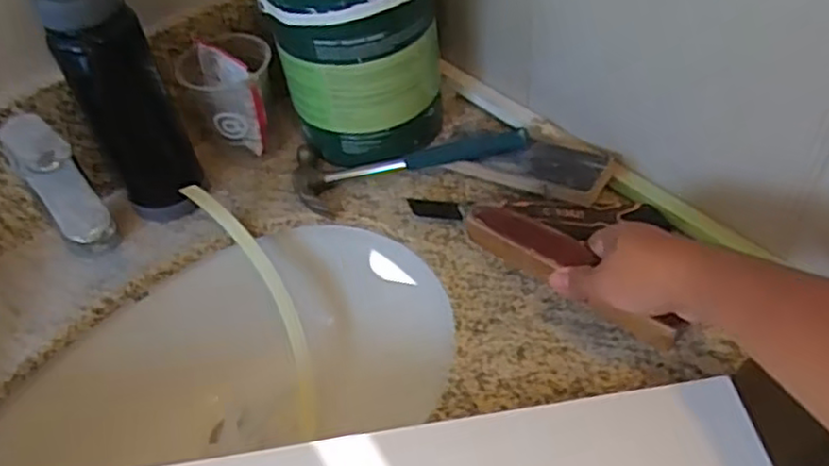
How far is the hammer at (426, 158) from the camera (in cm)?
75.3
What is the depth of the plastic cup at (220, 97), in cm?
76.7
